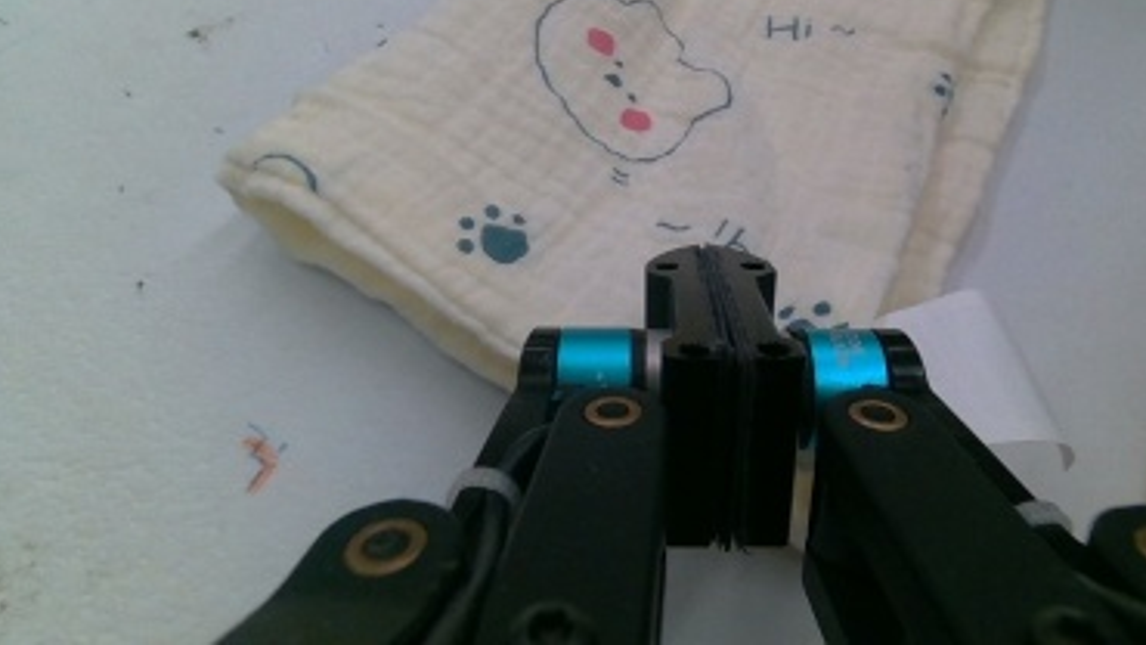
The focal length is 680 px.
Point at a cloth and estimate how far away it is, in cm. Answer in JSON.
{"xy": [713, 72], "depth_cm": 19.2}
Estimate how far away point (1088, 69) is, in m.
0.200
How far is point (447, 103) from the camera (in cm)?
16.5
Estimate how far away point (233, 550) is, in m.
0.118
